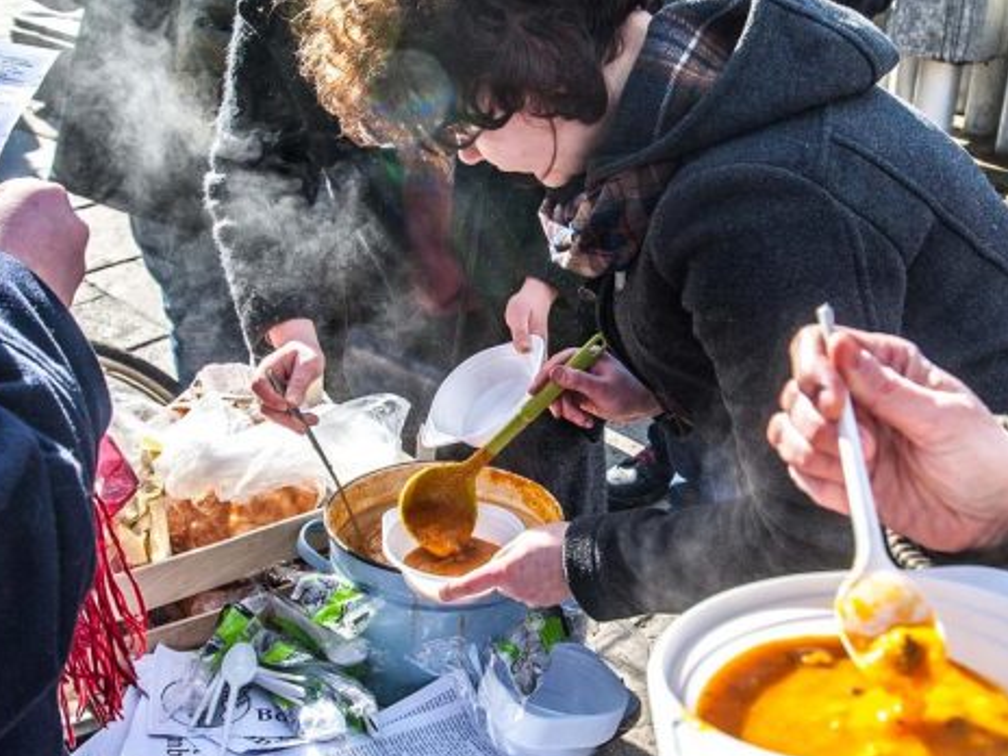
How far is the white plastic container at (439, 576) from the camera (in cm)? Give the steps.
Edge pixels: (380, 531), (527, 531)
Physical size ~ 25.8 cm
Apparent size = 527 - 380 = 147 px
Focal length ~ 1130 px
Distance = focal length * physical size / apparent size = 1130 * 25.8 / 147 = 198.3 cm
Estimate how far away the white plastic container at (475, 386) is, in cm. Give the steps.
Edge pixels: (536, 337), (428, 448)
Physical size ~ 33.3 cm
Apparent size = sqrt((536 - 428)**2 + (448 - 337)**2) = 155 px
Distance = focal length * physical size / apparent size = 1130 * 33.3 / 155 = 242.8 cm
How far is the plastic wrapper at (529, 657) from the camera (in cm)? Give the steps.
Edge pixels: (503, 672), (565, 613)
Physical size ~ 15.7 cm
Apparent size = sqrt((565 - 503)**2 + (672 - 613)**2) = 86 px
Distance = focal length * physical size / apparent size = 1130 * 15.7 / 86 = 206.3 cm
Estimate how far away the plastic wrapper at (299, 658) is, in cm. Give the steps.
Edge pixels: (199, 712), (376, 712)
Physical size ~ 31.4 cm
Apparent size = 376 - 199 = 177 px
Distance = focal length * physical size / apparent size = 1130 * 31.4 / 177 = 200.5 cm
